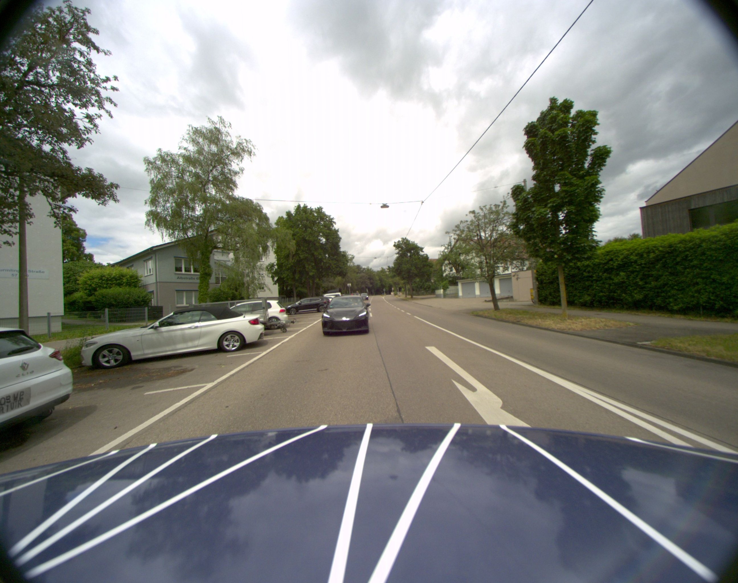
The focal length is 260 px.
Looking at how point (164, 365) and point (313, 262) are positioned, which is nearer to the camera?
point (164, 365)

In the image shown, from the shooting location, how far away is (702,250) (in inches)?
340

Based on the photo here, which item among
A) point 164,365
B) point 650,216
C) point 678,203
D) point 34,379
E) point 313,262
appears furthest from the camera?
point 313,262

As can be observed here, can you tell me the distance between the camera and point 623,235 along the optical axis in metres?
39.5

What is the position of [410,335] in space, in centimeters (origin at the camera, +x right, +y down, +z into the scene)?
(151, 156, 981)

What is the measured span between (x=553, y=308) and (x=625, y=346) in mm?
9737

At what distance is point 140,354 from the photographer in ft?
22.2

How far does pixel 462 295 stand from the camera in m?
35.5

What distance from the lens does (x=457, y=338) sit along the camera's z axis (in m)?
9.09

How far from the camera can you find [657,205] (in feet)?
56.8

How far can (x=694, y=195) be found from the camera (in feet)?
55.6

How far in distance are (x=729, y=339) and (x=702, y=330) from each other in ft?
4.03

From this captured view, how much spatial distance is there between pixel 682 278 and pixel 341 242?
33.1m

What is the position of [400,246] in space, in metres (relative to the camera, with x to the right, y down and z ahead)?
(4.98, -7.88, 43.12)

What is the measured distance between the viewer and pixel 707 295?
8.58 metres

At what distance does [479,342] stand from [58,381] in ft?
29.3

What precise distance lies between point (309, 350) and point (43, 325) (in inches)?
706

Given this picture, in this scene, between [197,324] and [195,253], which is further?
[195,253]

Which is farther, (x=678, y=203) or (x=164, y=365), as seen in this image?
(x=678, y=203)

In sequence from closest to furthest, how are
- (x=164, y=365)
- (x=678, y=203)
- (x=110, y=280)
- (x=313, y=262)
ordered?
(x=164, y=365) → (x=678, y=203) → (x=110, y=280) → (x=313, y=262)

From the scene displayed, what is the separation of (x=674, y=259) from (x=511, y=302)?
48.3 ft

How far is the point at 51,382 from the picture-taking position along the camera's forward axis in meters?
3.34

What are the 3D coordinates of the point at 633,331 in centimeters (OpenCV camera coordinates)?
(822, 117, 811)
